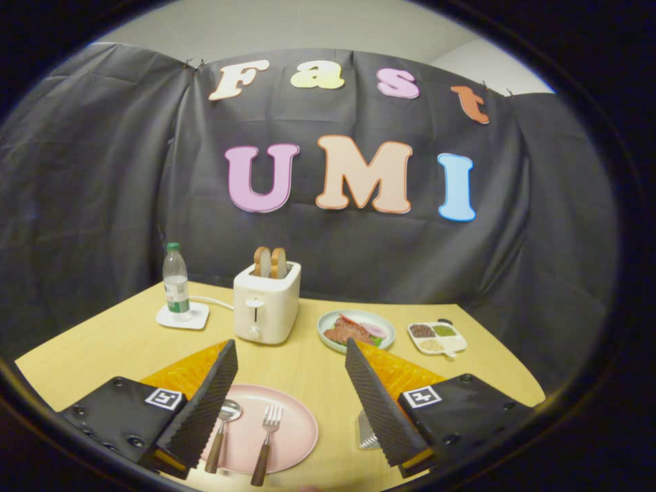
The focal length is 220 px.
Of the point at (417, 281) and the small divided tray at (436, 337), the camera is farther from the point at (417, 281).
The small divided tray at (436, 337) and the white toaster at (266, 307) sit about 459 mm from each other.
Of the white toaster at (266, 307) and the point at (199, 114), the one sitting further away is the point at (199, 114).
Comparing the point at (322, 240) with the point at (270, 278), the nearer to the camera is the point at (270, 278).
